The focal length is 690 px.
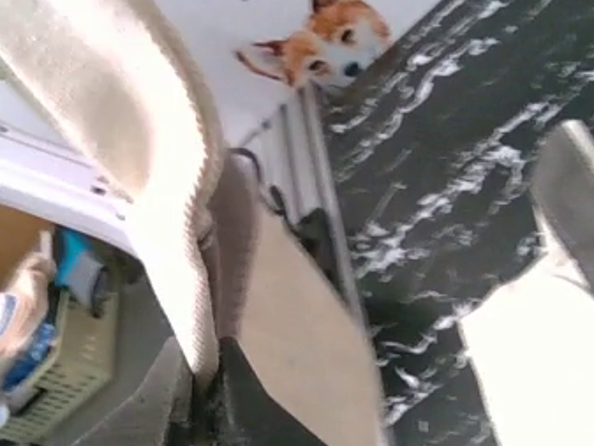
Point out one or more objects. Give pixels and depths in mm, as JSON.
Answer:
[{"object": "fabric", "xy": [168, 221], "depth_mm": 123}]

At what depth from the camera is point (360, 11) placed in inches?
30.39

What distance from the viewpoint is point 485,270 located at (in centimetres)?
48.9

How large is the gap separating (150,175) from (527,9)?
1.793 ft

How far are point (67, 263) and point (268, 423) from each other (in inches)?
30.49

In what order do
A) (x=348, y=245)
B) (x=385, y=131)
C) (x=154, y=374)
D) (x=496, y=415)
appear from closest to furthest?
(x=154, y=374)
(x=496, y=415)
(x=348, y=245)
(x=385, y=131)

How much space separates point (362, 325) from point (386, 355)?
4.1 cm

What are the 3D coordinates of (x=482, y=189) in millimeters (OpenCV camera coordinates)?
(136, -24, 532)

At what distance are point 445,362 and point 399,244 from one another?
12.3 cm

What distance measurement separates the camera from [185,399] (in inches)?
4.00

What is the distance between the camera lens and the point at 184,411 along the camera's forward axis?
9.6cm

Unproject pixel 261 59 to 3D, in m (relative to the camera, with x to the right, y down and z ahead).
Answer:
(-0.041, -0.185, 0.796)

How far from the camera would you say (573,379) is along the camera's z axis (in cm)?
40.2

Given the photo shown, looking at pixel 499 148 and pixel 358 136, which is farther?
pixel 358 136

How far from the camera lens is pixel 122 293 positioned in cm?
90.1

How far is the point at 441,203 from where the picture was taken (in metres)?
0.556

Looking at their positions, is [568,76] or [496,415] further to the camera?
[568,76]

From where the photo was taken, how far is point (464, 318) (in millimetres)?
482
